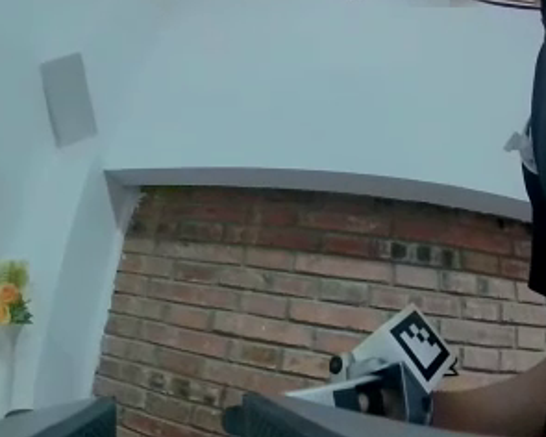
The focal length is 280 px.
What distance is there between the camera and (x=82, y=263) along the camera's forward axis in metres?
0.54

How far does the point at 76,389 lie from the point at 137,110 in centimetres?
75.9

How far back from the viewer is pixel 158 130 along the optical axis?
25.99 inches

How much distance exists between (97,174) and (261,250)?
17.57 inches

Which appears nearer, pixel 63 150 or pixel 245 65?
pixel 63 150

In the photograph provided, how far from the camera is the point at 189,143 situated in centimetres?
64.1

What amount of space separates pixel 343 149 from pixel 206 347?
0.53 meters

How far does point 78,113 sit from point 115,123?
108mm

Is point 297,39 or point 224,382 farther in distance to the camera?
point 297,39

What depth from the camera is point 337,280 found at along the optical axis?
0.65 m

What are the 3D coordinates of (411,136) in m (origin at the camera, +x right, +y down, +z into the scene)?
(0.317, -0.188, 0.652)

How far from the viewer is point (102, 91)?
60.1 centimetres

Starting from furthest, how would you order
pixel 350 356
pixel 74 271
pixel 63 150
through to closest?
pixel 63 150
pixel 74 271
pixel 350 356

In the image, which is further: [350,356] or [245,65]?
[245,65]

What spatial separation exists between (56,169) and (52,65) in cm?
26.5

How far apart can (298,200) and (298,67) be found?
35.0 centimetres

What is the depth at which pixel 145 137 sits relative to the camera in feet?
2.14

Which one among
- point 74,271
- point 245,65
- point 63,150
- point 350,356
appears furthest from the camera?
point 245,65

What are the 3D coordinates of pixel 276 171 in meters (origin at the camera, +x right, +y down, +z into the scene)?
(0.009, -0.102, 0.625)

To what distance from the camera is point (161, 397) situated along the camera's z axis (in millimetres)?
523

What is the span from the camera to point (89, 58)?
545 millimetres

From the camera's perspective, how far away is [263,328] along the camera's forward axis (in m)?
0.60

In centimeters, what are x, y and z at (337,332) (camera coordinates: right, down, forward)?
(15.1, 24.2, 60.0)
